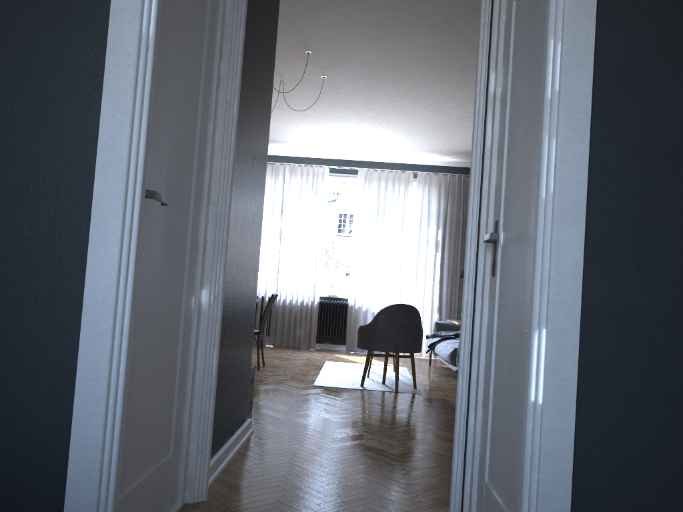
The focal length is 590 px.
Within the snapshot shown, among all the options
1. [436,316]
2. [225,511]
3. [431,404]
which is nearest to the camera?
[225,511]

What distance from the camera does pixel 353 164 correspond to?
9.18 m

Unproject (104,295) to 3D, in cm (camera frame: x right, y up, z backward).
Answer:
(-57, -7, -141)

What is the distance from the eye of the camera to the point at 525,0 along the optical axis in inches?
80.1

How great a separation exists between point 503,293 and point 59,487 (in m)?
1.46

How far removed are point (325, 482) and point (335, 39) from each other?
12.2 feet

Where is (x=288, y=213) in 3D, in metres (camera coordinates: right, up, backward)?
(-0.80, 0.79, -8.96)

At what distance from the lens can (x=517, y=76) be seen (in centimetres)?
207

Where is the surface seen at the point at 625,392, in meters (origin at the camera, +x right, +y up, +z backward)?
(0.67, -0.30, -1.39)

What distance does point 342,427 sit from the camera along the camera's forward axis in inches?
151

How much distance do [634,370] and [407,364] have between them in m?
6.47

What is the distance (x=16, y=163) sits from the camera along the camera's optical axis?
147cm

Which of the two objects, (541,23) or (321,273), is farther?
(321,273)

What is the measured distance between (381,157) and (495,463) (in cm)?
743

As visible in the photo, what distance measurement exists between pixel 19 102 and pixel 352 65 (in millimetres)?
4402

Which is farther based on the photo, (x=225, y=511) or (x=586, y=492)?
(x=225, y=511)

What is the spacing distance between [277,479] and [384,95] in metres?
4.61

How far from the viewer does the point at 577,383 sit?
1.40 metres

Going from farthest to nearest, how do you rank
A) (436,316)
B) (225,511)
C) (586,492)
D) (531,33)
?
1. (436,316)
2. (225,511)
3. (531,33)
4. (586,492)

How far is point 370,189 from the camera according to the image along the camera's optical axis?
8.93 metres

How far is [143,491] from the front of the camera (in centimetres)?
188

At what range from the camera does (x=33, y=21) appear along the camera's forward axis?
4.88 ft
